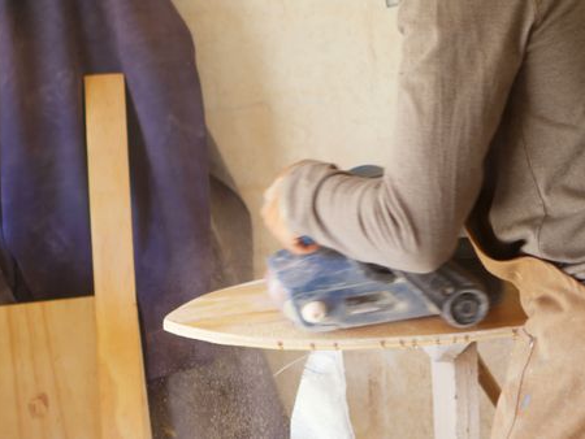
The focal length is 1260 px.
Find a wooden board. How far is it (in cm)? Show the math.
Pixel: (278, 333)
Opposite edges: (167, 320), (515, 330)
Apparent size = sqrt((515 - 167)^2 + (330 - 320)^2) = 348 px
Real size ≈ 52.0 cm
Distance from the camera = focal length * real size / apparent size = 1260 * 52.0 / 348 = 188.3 cm
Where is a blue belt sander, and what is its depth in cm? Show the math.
Pixel: (380, 288)
Opposite edges: (271, 283), (502, 291)
Apparent size = sqrt((502 - 271)^2 + (291 - 283)^2) = 231 px
Real size ≈ 33.7 cm
Distance from the camera = focal length * real size / apparent size = 1260 * 33.7 / 231 = 183.8 cm
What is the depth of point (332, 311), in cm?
182.6
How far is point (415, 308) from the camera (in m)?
1.847
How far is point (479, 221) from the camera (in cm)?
173.2
